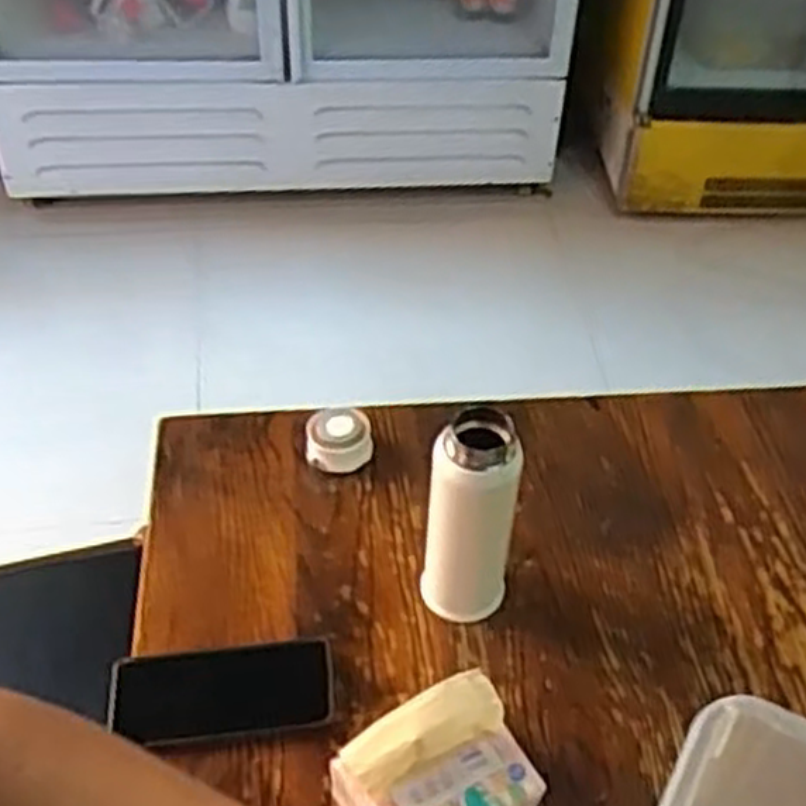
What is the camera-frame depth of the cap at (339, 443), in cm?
96.0
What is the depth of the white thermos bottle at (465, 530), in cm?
82.7
